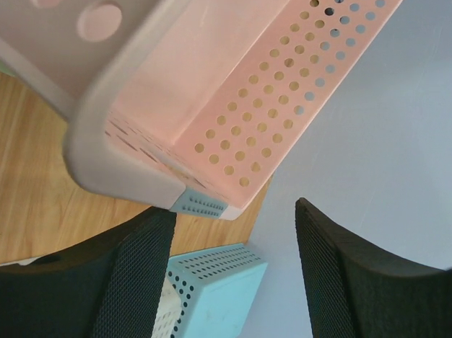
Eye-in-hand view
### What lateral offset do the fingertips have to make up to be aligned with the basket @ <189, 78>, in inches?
1.4 inches left

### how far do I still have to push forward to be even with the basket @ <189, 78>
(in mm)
approx. 109 millimetres

